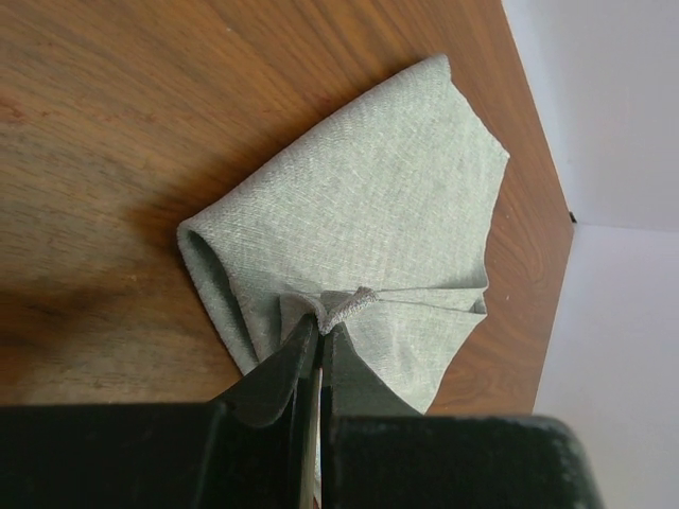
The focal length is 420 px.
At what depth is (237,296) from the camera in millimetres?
166

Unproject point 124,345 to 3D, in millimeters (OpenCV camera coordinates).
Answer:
(-81, 32, 149)

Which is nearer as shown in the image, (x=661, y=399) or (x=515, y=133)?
(x=515, y=133)

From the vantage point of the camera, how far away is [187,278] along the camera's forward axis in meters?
0.166

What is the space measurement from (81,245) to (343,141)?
0.117 metres

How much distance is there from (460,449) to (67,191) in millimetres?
141

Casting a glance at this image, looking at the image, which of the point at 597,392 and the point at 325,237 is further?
the point at 597,392

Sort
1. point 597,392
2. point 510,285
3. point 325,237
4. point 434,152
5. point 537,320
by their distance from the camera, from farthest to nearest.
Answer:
point 597,392
point 537,320
point 510,285
point 434,152
point 325,237

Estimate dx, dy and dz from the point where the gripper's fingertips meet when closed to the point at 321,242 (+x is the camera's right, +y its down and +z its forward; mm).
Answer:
(-4, -32, 57)

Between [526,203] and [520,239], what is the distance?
1.84 inches

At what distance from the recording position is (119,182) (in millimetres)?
139

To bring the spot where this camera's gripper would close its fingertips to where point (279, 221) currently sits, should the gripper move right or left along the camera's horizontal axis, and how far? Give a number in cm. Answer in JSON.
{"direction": "left", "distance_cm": 2.0}

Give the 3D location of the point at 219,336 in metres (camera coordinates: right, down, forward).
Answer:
(-0.056, 0.035, 0.182)

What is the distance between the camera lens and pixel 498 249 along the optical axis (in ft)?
1.524

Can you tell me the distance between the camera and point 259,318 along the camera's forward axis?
0.568 feet

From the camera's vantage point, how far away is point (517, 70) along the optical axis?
42.8 centimetres

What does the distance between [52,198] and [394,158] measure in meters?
0.172

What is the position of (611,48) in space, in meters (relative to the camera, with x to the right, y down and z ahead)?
(0.274, -0.217, 0.422)

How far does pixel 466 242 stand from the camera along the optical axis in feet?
1.245

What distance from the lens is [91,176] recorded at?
133 millimetres

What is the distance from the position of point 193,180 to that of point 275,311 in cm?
6.3

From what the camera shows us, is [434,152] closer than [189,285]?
No

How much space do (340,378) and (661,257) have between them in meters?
0.920

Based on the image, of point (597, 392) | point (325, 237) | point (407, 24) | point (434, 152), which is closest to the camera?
point (325, 237)

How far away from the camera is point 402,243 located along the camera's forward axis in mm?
287

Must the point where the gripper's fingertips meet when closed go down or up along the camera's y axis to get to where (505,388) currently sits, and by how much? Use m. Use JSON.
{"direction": "down", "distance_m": 0.161}

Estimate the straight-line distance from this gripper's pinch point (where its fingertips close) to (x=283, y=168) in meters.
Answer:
0.067
